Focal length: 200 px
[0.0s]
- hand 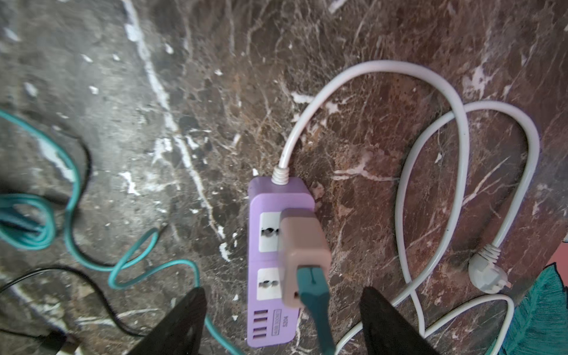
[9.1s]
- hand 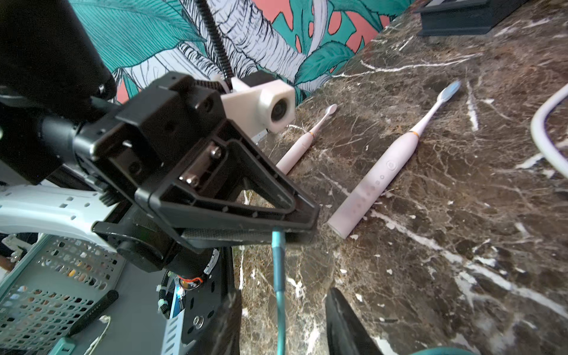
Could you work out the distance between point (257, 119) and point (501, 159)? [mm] approx. 215 mm
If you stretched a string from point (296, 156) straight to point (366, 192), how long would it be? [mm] approx. 162 mm
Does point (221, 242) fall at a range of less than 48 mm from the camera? no
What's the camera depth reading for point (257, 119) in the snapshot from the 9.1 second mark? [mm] approx. 168 mm
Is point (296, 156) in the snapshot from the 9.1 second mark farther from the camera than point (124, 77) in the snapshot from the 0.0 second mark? yes
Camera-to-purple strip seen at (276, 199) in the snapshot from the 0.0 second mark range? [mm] approx. 144 mm
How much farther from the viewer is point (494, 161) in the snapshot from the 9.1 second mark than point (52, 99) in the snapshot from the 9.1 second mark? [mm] approx. 68 mm
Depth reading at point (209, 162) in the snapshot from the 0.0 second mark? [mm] approx. 156 mm
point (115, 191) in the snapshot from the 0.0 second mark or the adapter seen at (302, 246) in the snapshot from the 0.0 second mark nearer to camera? the adapter seen at (302, 246) in the snapshot from the 0.0 second mark
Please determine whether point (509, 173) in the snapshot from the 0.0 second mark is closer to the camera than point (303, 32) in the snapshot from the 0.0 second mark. no
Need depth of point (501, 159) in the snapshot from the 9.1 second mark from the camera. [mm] approx. 178 mm
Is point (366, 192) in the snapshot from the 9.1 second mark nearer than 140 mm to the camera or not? no
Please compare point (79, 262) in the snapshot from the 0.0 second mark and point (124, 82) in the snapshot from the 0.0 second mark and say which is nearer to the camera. point (124, 82) in the snapshot from the 0.0 second mark
